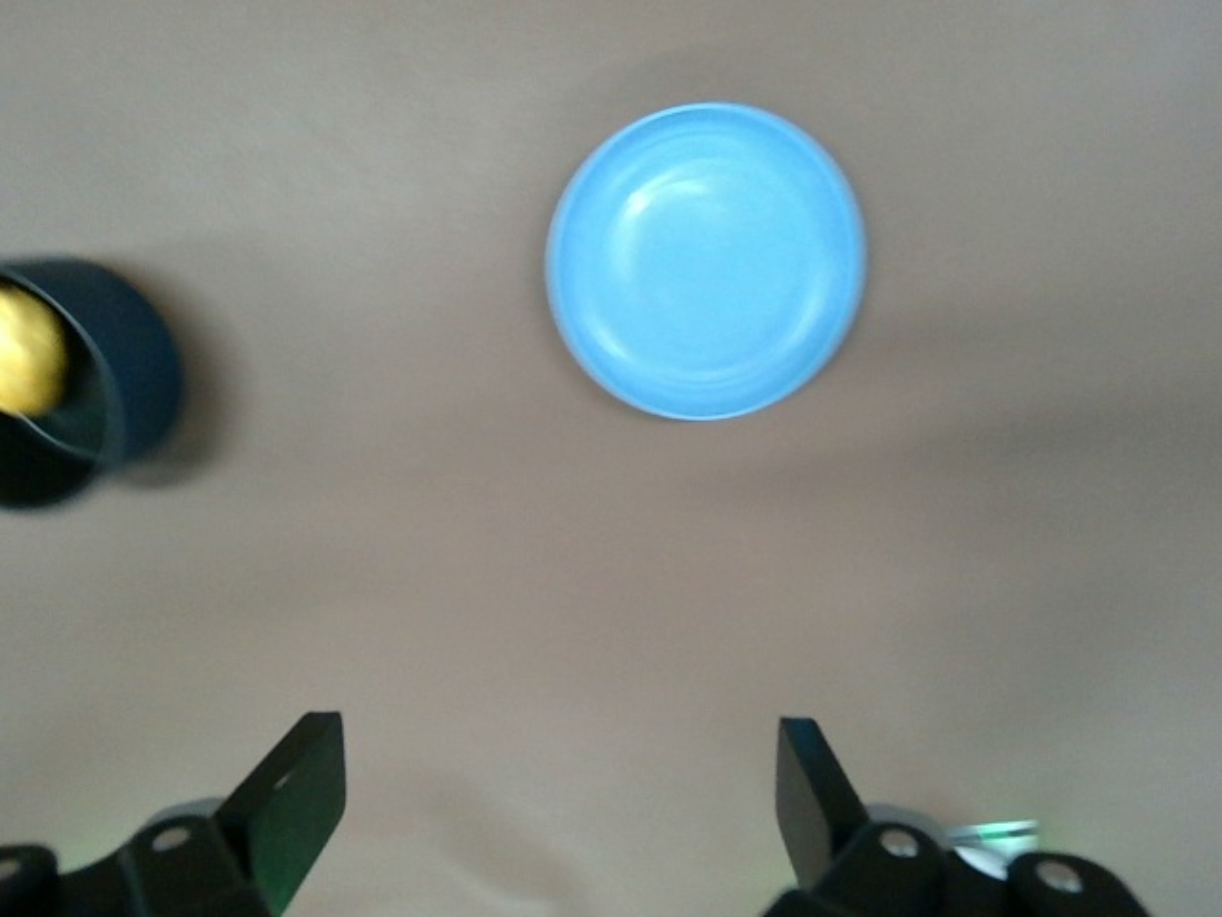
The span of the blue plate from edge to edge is 20 centimetres.
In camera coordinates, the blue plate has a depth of 49 centimetres.
